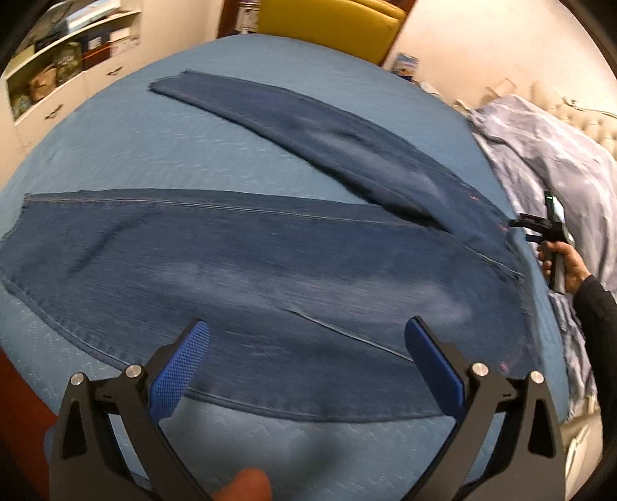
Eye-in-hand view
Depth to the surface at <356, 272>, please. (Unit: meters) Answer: 0.242 m
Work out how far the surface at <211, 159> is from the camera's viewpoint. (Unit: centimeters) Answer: 27.8 cm
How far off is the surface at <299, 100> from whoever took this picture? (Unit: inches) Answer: 16.7 in
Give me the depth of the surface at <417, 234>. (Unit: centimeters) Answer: 29.1 cm
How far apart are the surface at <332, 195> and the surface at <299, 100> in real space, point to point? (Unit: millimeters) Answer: 279 mm
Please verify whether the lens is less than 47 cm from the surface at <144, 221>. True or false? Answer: true
